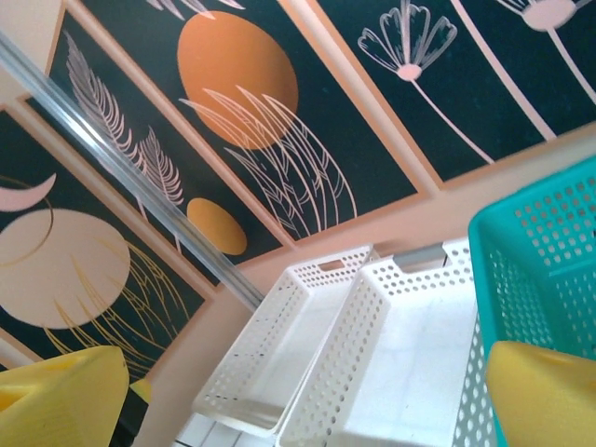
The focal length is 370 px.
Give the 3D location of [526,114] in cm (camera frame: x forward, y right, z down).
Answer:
(43.6, 27.4, -13.6)

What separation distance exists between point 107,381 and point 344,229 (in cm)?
63.6

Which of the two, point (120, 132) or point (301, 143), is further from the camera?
point (120, 132)

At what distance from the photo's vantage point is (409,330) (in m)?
0.52

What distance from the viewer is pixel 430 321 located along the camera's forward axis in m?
0.50

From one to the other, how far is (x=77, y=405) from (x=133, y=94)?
2.523 ft

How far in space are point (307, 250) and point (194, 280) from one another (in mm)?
330

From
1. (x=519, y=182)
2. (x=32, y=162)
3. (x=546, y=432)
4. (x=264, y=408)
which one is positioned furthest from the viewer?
(x=32, y=162)

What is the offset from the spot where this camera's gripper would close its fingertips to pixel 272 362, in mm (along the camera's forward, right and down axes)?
(610, -51, 225)

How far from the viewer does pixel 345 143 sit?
580mm

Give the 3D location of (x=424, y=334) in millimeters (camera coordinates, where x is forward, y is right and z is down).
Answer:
(494, 170, 145)

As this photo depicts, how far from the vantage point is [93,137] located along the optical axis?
85.6cm

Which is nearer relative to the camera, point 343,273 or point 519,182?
point 519,182

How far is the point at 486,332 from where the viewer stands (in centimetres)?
30.7

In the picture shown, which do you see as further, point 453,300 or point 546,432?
point 453,300

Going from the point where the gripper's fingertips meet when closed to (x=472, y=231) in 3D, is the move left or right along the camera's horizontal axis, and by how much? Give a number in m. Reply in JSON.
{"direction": "right", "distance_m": 0.199}

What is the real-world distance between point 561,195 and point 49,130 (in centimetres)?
96.1

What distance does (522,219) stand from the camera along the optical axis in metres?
0.42

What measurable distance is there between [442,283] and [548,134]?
0.746ft

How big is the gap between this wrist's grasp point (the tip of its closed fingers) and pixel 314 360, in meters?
0.41

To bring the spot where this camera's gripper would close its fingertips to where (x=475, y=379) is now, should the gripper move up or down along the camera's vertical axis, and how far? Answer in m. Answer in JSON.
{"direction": "down", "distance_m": 0.103}

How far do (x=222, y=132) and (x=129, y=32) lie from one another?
0.23 meters

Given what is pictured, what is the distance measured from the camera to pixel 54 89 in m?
0.82

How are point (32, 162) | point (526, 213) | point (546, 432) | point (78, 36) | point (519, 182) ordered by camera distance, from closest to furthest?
point (546, 432) → point (526, 213) → point (519, 182) → point (78, 36) → point (32, 162)

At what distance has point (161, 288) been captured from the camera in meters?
0.88

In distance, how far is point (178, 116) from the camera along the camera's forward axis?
2.324 ft

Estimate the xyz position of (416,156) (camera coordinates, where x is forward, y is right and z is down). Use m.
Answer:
(0.538, 0.175, -0.103)
